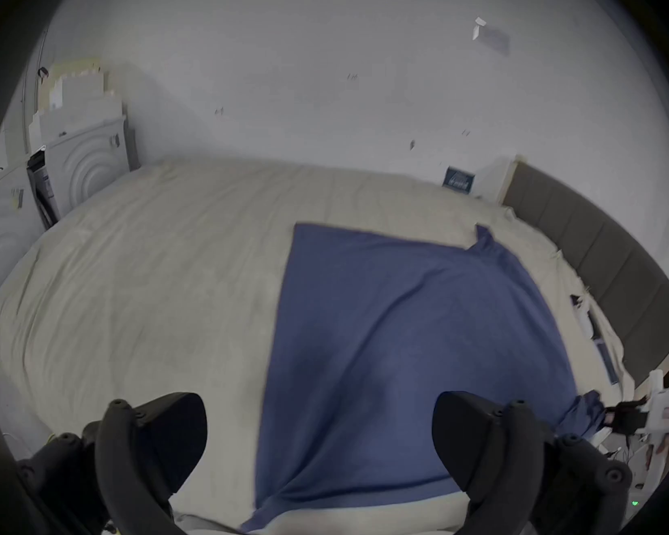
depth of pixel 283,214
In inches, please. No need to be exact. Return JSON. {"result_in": 21}
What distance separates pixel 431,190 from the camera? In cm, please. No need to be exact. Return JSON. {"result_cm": 93}
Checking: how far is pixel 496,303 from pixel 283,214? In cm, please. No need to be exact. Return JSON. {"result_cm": 51}
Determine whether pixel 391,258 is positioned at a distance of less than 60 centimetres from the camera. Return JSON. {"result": true}
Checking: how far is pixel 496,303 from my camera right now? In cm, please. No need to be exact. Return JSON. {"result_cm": 39}
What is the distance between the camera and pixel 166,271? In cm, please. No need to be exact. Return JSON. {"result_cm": 33}
